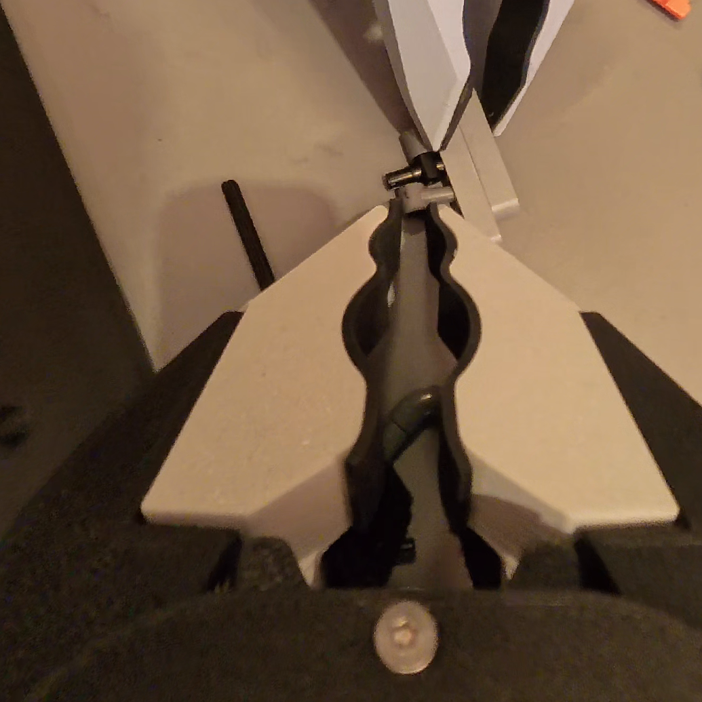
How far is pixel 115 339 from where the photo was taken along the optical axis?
0.489 ft

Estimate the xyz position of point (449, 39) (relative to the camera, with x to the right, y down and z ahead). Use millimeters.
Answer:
(22, -70, 110)

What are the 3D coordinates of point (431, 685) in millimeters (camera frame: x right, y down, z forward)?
(8, 27, 51)

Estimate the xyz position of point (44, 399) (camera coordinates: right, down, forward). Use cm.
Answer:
(-7.0, 0.9, 14.0)

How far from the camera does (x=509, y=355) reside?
0.278 feet

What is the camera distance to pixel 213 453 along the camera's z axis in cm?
7.6

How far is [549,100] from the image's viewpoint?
0.147 metres

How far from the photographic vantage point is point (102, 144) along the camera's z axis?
0.158 m

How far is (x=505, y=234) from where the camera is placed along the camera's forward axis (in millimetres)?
149

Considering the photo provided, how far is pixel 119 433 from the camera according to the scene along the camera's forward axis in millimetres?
80

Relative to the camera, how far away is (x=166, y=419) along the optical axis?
8.1cm

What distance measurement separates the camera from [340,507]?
76 millimetres
